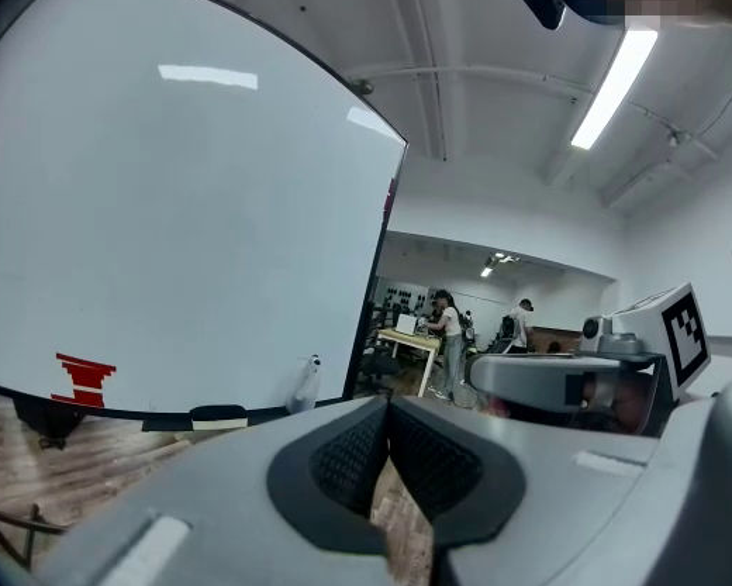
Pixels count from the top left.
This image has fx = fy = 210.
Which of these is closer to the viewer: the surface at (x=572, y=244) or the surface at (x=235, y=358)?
The surface at (x=235, y=358).
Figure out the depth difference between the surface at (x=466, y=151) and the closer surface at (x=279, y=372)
~2.02 metres.
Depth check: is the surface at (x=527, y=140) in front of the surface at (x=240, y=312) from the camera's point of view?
No.
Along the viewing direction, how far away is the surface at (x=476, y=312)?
~4.07 metres.
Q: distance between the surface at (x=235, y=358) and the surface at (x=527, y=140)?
~3.30 metres.
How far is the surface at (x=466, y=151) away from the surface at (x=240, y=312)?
~3.40 metres.
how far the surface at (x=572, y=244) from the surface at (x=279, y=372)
~3.31 metres.
